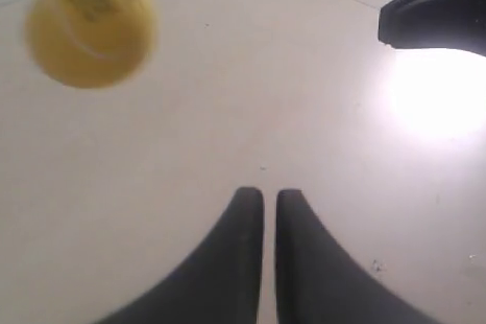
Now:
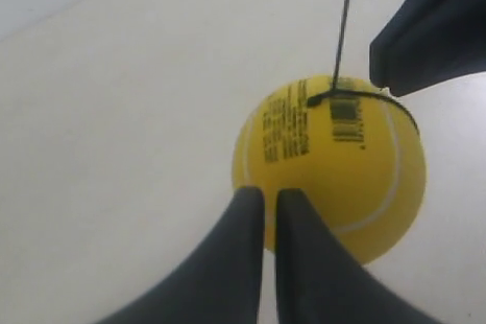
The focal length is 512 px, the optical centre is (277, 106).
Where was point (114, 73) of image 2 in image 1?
[9, 89]
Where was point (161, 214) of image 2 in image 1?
[43, 233]
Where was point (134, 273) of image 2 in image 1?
[8, 290]
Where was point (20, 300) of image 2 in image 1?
out of view
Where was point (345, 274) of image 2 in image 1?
on the gripper
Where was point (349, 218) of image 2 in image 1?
hidden
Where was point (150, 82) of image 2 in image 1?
[48, 101]
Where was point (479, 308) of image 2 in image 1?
out of view
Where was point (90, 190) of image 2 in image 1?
out of view
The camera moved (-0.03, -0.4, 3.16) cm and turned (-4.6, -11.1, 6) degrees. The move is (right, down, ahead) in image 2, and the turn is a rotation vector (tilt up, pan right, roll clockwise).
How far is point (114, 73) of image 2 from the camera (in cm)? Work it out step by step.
In image 1: (9, 89)
Lens distortion: small
Without the rotation = (9, 89) rotated by (4.6, 11.1, -6) degrees = (122, 72)
Parallax in x = 122 − 114 = 8 px, too small to triangulate
Depth by eye ≈ 48.4 cm
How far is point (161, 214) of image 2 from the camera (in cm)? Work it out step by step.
In image 1: (43, 233)
Lens distortion: small
Without the rotation = (43, 233) rotated by (4.6, 11.1, -6) degrees = (168, 200)
Parallax in y = 200 − 214 = -14 px
Pixels from centre = 200 − 106 = 94 px
Depth = (focal length × move down − pixels from centre × move ahead) / parallax = (512 × (-0.4) − 94 × 3.16) / (-14) = (-204.8 − 297.04) / (-14) = -501.84 / (-14) = 35.8 cm
